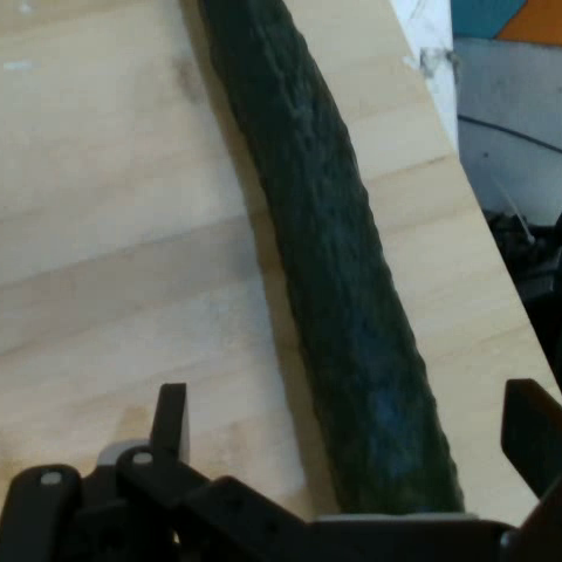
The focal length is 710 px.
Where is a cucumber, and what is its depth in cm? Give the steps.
Location: (375, 404)
Endpoints: (283, 268), (379, 241)
Size in pixels = sqrt((379 - 283)^2 + (268 - 241)^2) = 100 px
Actual size: about 3.3 cm
Depth = focal length * actual size / size in pixels = 710 * 3.3 / 100 = 23.4 cm
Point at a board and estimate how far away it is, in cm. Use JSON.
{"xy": [64, 131], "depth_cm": 27.1}
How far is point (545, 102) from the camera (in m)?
0.92
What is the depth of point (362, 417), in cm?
21.8
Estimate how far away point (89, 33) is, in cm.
28.2
